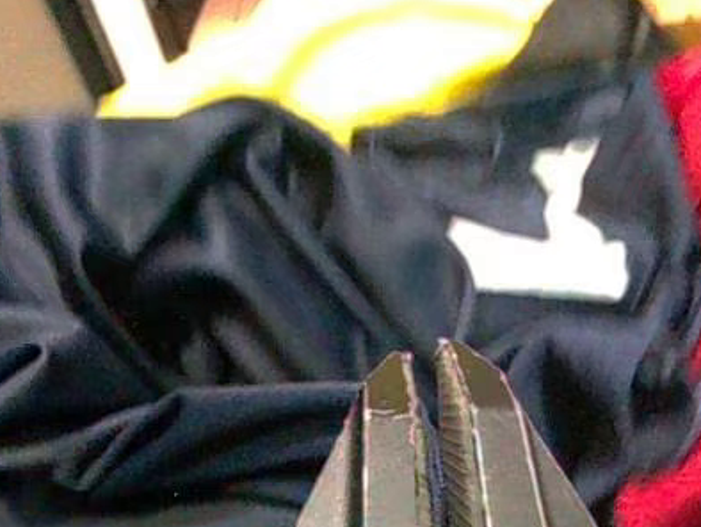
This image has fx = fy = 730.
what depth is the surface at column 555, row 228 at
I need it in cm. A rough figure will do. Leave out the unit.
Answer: 21
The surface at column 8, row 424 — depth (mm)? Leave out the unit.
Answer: 135
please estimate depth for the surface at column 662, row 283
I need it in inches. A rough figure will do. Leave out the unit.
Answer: 8
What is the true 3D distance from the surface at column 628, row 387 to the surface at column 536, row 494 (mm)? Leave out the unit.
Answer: 59
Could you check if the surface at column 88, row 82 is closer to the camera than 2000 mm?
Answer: yes
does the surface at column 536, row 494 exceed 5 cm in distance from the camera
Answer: yes
